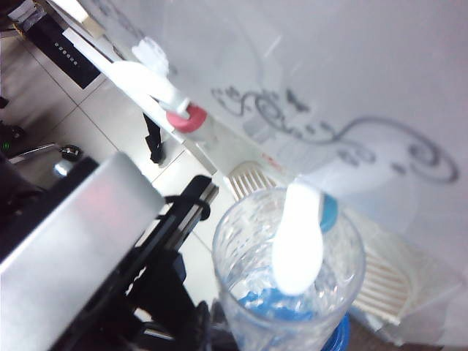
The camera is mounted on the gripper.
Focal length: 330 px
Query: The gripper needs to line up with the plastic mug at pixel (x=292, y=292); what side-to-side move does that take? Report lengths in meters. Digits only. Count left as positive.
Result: -0.029
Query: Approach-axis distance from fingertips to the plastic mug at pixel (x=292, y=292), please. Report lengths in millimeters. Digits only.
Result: 20
